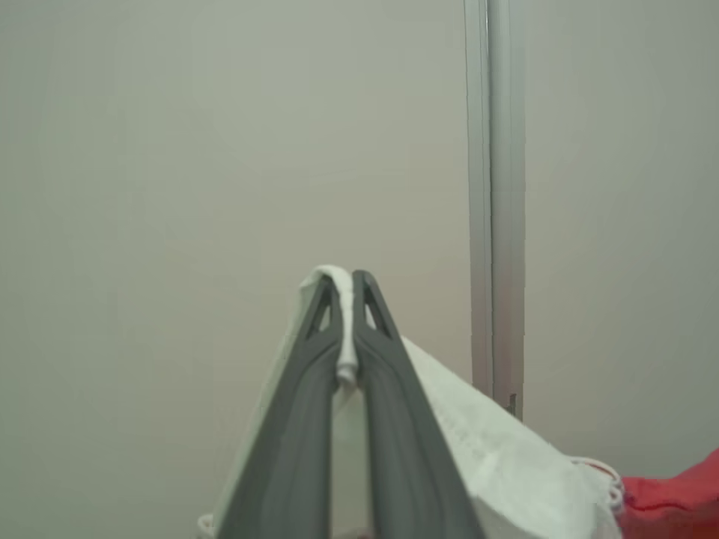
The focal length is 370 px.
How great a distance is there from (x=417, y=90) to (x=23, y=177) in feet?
1.319

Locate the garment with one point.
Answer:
[514, 465]

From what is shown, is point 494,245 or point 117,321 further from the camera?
point 494,245

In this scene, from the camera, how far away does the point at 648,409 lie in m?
0.481

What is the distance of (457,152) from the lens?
0.410 m

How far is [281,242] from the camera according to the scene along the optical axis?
37.5cm

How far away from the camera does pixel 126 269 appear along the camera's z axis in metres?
0.347

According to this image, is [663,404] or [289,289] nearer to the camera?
[289,289]

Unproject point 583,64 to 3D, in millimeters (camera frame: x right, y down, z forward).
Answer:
(270, -247, 425)

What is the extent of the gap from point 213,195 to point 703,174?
61.6cm

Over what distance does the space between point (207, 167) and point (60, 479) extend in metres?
0.341

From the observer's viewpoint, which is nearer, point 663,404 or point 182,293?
point 182,293

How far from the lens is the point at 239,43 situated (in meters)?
0.359

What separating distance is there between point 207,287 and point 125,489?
0.220 metres

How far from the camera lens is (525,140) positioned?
1.379 feet

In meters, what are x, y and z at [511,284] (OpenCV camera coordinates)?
(0.179, 0.018, 0.429)

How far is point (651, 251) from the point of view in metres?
0.461

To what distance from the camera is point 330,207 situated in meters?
0.385

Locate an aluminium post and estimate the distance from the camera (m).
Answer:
[496,188], 0.424 m
